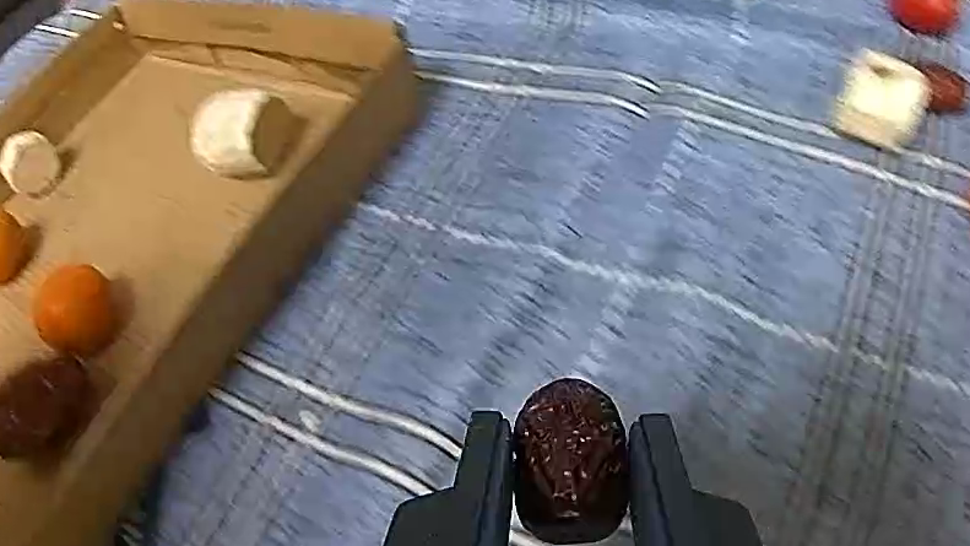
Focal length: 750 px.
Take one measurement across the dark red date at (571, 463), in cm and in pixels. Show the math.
Real size ≈ 2.8 cm
Edge pixels: (567, 378), (575, 543)
Size in pixels = √((575 − 567)² + (543 − 378)²) = 165 px
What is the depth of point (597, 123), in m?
0.27
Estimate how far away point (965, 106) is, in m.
0.25
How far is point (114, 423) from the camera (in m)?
0.18
